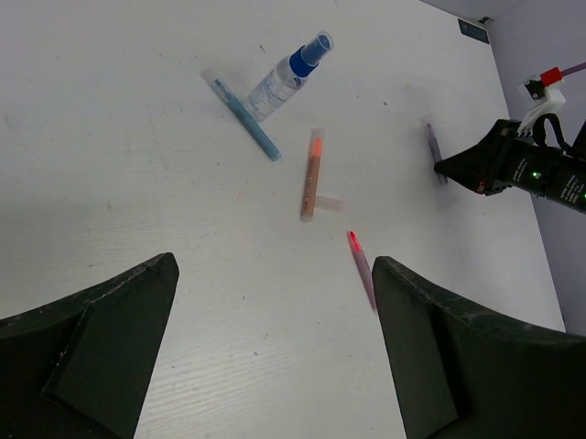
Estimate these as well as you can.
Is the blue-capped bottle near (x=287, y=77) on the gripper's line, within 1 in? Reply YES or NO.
NO.
